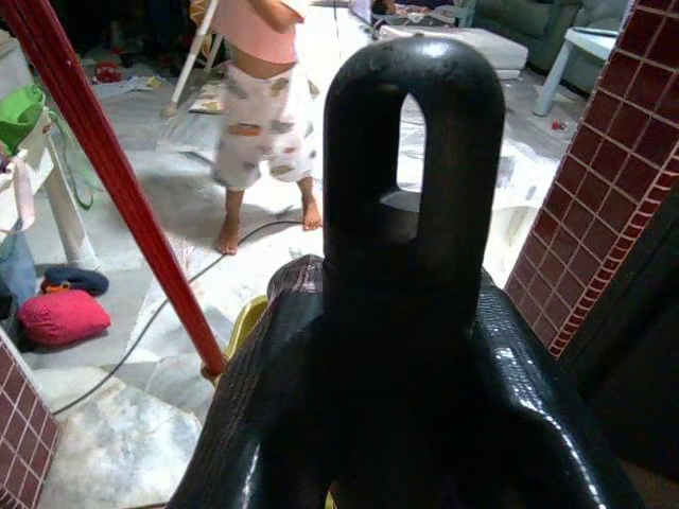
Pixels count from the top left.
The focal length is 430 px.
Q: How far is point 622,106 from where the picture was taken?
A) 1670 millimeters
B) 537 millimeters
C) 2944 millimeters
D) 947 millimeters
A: B
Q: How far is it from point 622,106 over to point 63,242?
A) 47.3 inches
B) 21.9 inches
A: A
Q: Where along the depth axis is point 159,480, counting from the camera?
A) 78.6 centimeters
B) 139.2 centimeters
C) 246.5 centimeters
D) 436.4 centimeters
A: A
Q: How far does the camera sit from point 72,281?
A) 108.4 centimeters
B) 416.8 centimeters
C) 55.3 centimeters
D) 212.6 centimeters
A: A
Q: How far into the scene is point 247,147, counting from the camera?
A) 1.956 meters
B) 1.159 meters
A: B
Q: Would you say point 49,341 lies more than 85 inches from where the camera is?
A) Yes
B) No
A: B
